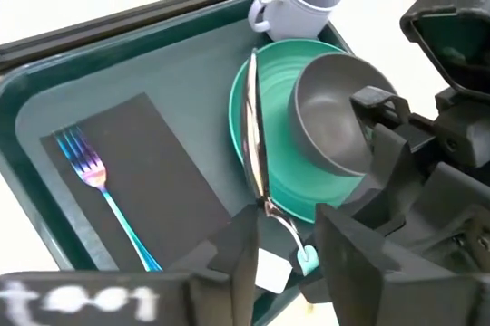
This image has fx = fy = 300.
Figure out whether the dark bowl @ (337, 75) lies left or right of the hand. Right
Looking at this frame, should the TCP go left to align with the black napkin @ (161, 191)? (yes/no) Yes
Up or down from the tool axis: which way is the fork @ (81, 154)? Down
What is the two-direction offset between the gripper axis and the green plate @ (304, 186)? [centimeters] Right: 4 cm, down: 9 cm
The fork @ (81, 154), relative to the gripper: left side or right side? Left
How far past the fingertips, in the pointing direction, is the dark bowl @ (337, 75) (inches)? About 11 in
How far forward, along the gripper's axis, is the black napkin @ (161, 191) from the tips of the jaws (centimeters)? About 18 cm
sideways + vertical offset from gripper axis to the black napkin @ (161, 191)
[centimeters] Left: 12 cm, down: 8 cm
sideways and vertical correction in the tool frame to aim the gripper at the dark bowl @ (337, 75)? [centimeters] Right: 8 cm, up: 4 cm
